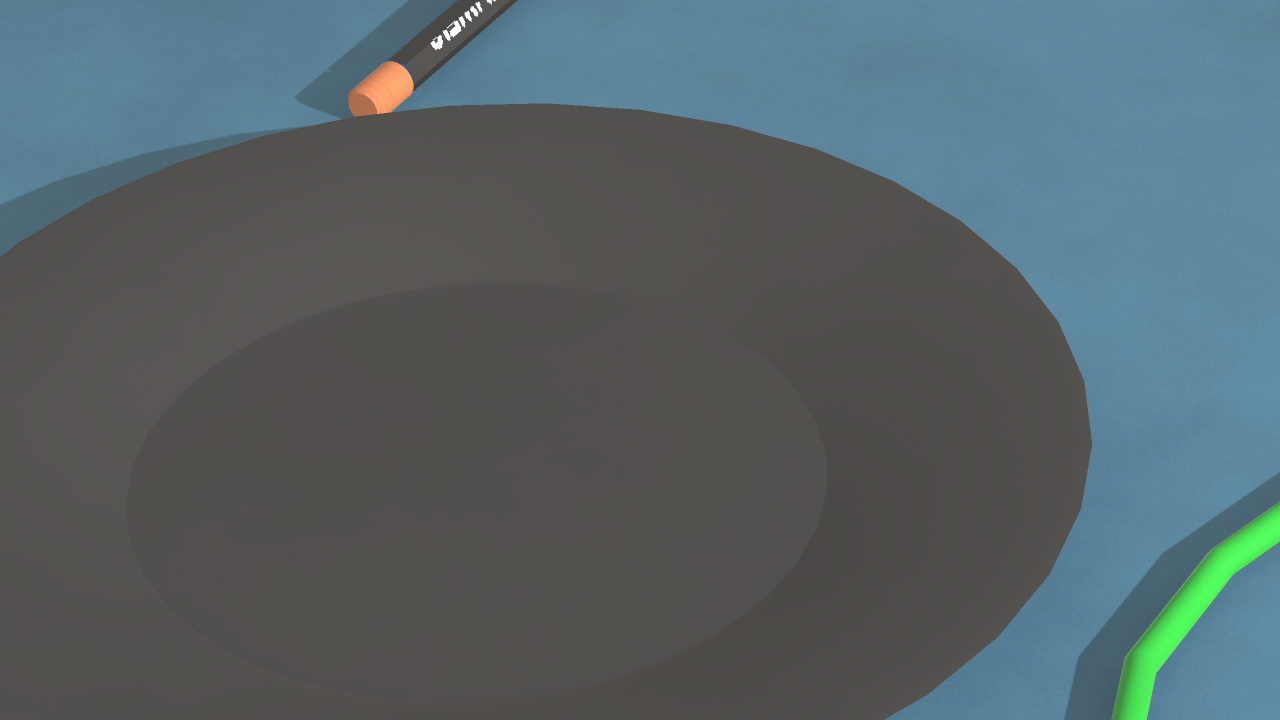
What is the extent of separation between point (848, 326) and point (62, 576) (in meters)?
0.169

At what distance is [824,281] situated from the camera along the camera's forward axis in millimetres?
850

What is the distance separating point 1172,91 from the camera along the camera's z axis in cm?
92.7

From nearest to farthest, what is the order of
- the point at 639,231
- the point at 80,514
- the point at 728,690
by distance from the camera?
the point at 728,690 → the point at 80,514 → the point at 639,231

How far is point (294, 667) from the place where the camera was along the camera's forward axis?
0.763m

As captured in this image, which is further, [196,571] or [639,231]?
[639,231]

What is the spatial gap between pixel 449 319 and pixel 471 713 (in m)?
0.130

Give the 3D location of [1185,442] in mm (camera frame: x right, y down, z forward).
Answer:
(108, 16, 818)

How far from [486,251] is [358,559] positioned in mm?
104

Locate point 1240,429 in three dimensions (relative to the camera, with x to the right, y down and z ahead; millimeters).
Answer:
(119, 14, 821)

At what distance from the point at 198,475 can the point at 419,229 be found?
0.291ft

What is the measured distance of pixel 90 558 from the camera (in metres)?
0.788

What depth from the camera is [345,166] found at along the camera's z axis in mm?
887

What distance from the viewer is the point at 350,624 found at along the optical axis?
773 mm

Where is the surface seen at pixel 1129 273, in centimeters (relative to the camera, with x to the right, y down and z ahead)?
(10.3, -1.8, 86.8)

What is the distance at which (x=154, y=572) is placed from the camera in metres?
0.789

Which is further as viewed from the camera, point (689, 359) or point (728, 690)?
point (689, 359)

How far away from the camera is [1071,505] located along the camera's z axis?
77.4 centimetres

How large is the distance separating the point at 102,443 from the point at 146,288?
4.8 cm

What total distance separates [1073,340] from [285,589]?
0.176 meters

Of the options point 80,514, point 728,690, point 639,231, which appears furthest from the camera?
point 639,231

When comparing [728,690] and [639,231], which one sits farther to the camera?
[639,231]

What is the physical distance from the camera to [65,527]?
0.795 meters
